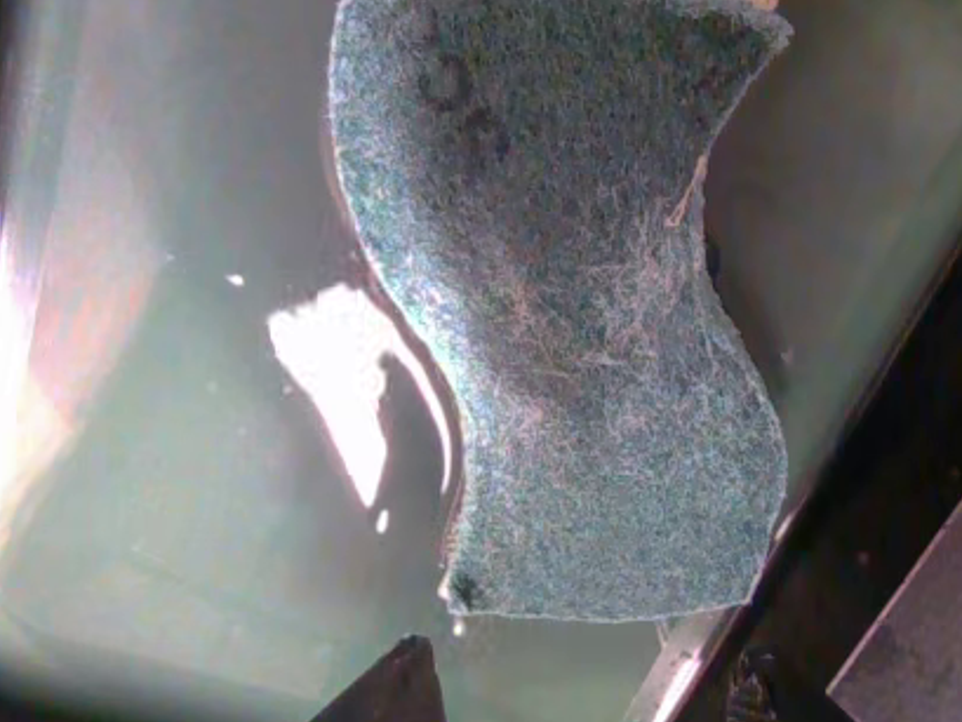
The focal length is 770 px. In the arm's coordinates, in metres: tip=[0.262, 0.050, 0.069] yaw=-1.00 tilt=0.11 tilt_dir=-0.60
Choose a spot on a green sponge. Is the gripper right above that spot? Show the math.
Green sponge: at (558, 316)
Going straight down, the gripper lands at: (552, 476)
Offset right in the picture: about 0.001 m
Offset up in the picture: about 0.031 m
Picture right, in the arm's axes = (cos(yaw), sin(yaw)) = (cos(-1.00), sin(-1.00)) = (0.540, -0.841)
Picture up, in the arm's axes = (-sin(yaw), cos(yaw)) = (0.841, 0.540)
Move = offset right * picture right + offset up * picture up = 0.001 * (0.540, -0.841) + 0.031 * (0.841, 0.540) = (0.027, 0.016) m
Goal = tip + move = (0.262, 0.050) + (0.027, 0.016) = (0.289, 0.066) m
Distance to move = sqrt(0.027^2 + 0.016^2) = 0.031 m
Lined up (within 0.02 m)? 0.031 >= 0.02, so no
